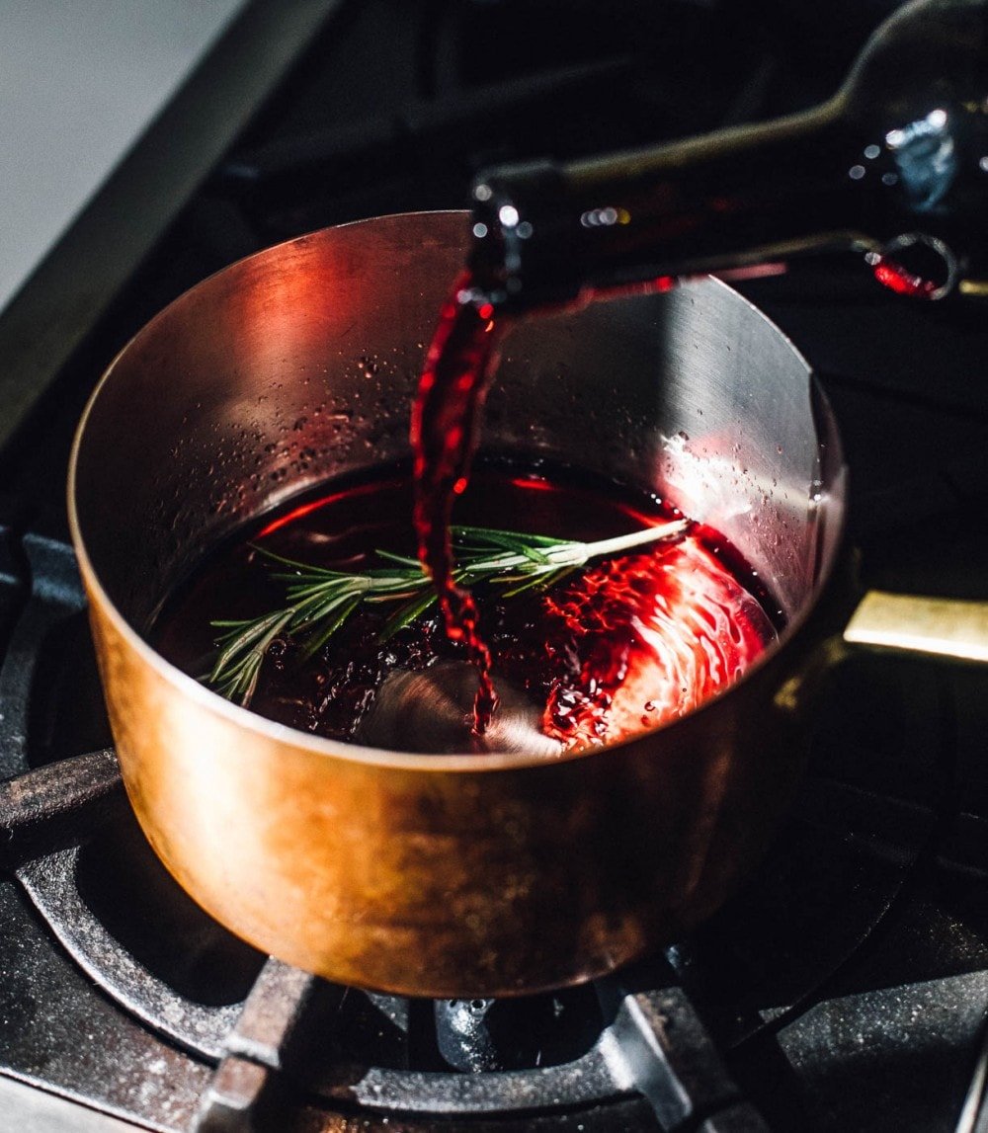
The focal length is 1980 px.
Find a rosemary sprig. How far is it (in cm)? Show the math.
Pixel: (398, 585)
Edge pixels: (217, 642), (684, 521)
Span in the image = √((684 - 217)² + (642 - 521)²) = 482 px
Physical span ≈ 12.3 cm
Distance from the camera = focal length × physical span / span in the image = 1980 × 12.3 / 482 = 50.5 cm
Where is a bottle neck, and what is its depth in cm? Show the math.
Pixel: (672, 208)
Edge pixels: (471, 253), (879, 171)
Span in the image = √((879 - 471)² + (253 - 171)²) = 416 px
Physical span ≈ 7.9 cm
Distance from the camera = focal length × physical span / span in the image = 1980 × 7.9 / 416 = 37.6 cm
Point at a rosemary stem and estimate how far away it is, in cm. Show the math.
Pixel: (635, 538)
Edge pixels: (587, 553), (688, 524)
Span in the image = √((688 - 587)² + (553 - 524)²) = 105 px
Physical span ≈ 2.8 cm
Distance from the camera = focal length × physical span / span in the image = 1980 × 2.8 / 105 = 52.8 cm
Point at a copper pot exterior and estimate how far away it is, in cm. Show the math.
Pixel: (370, 809)
Edge pixels: (149, 328), (631, 956)
Span in the image = √((631 - 149)² + (956 - 328)²) = 792 px
Physical span ≈ 15.9 cm
Distance from the camera = focal length × physical span / span in the image = 1980 × 15.9 / 792 = 39.8 cm
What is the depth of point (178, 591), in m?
0.52
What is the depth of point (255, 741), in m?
0.37
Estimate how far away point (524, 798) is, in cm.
36.4
